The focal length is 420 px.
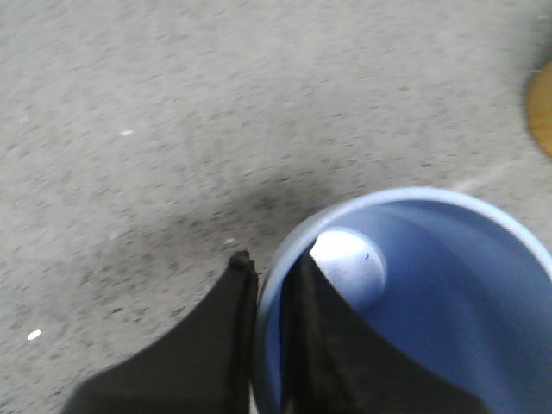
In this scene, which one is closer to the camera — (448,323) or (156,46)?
(448,323)

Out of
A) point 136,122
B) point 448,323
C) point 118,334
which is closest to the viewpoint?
point 448,323

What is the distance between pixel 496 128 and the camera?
0.264 meters

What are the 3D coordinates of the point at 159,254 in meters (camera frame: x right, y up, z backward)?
(-0.066, -0.037, -0.237)

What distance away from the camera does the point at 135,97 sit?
256 mm

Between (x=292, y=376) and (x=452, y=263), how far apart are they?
0.263ft

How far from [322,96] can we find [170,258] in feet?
0.436

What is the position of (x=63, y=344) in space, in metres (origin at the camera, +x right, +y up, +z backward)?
(-0.112, -0.082, -0.224)

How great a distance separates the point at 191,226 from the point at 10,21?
6.74 inches

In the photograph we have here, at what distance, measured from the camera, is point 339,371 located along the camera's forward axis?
67mm

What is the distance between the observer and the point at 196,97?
25.8cm

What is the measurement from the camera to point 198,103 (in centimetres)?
25.8

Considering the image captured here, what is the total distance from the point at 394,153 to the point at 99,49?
19.1 centimetres

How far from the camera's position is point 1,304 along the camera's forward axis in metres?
0.227

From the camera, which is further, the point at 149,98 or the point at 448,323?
the point at 149,98

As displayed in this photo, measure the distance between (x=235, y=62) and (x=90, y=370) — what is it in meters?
0.192

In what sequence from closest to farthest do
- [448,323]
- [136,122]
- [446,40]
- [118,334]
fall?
[448,323] → [118,334] → [136,122] → [446,40]

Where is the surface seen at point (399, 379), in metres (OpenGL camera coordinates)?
(0.019, -0.030, -0.066)

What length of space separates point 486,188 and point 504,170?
0.054 ft

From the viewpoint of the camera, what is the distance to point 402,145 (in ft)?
0.848

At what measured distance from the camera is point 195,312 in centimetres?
8.6

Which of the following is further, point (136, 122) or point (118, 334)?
point (136, 122)

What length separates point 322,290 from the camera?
9.9cm
